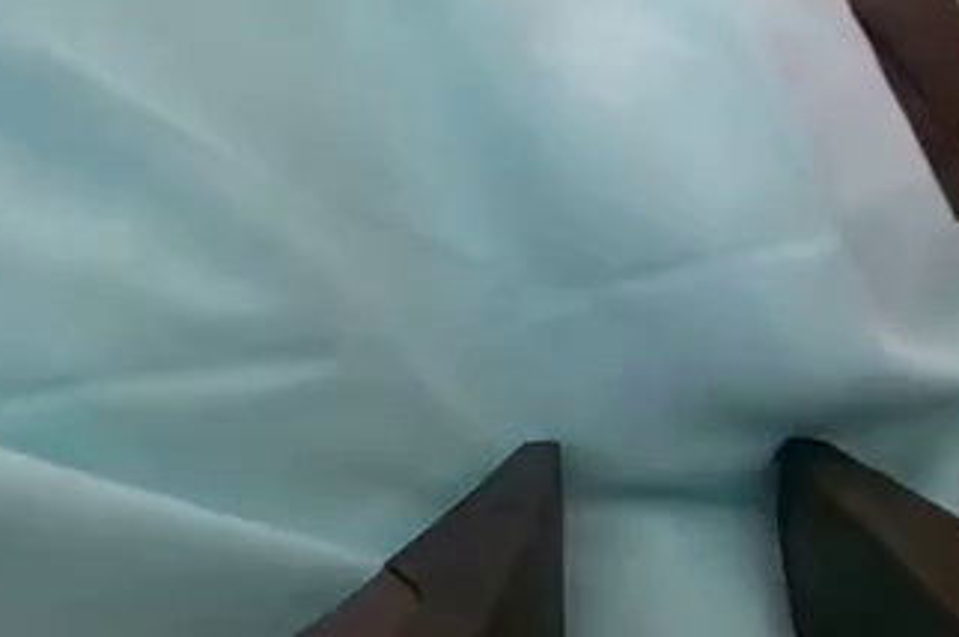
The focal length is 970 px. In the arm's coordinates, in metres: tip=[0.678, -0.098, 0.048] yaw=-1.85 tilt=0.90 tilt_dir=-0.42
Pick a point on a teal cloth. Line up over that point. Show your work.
Teal cloth: pixel (662, 412)
Spot straight below the gripper: (659, 521)
Error right in the image ≈ -0.001 m
Error up in the image ≈ 0.010 m
Image right, in the arm's axes = (cos(yaw), sin(yaw)) = (cos(-1.85), sin(-1.85)) = (-0.276, -0.961)
Image up, in the arm's axes = (-sin(yaw), cos(yaw)) = (0.961, -0.276)
Move = error right × image right + error up × image up = -0.001 × (-0.276, -0.961) + 0.010 × (0.961, -0.276) = (0.010, -0.002) m
Goal = tip + move = (0.678, -0.098) + (0.010, -0.002) = (0.688, -0.100) m
Length of the move = √(0.010² + (-0.002)²) = 0.010 m
Lined up already (within 0.02 m)? 0.010 < 0.02, so yes
